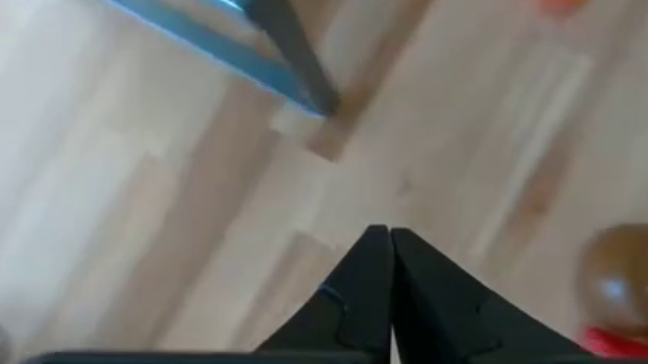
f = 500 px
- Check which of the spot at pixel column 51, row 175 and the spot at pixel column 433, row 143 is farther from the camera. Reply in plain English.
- I'd go with the spot at pixel column 51, row 175.
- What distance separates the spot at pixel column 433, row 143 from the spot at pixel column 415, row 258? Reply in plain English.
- 17.6 centimetres or so.
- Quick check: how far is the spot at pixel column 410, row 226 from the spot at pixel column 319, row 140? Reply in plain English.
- roughly 6.6 centimetres
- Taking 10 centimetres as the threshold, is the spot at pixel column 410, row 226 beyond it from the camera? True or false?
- true
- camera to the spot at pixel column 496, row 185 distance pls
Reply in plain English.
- Looks like 24.5 centimetres.
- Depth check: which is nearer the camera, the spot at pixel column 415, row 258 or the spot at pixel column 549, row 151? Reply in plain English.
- The closer one is the spot at pixel column 415, row 258.
